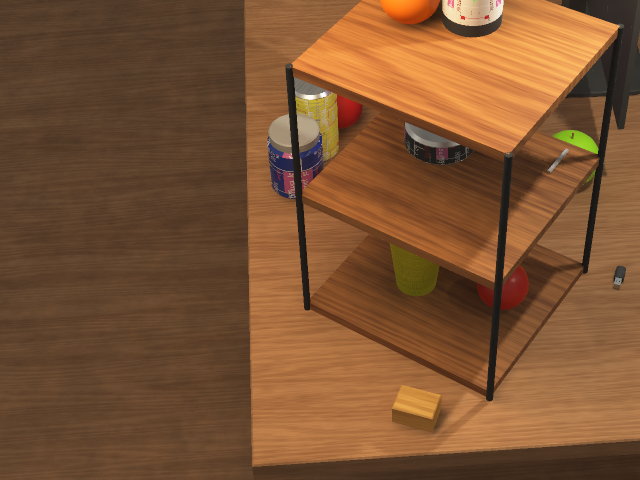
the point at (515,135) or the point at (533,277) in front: the point at (515,135)
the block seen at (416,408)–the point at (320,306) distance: 0.21 metres
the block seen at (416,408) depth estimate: 1.50 metres
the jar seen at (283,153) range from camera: 1.73 metres
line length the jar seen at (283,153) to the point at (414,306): 0.28 metres
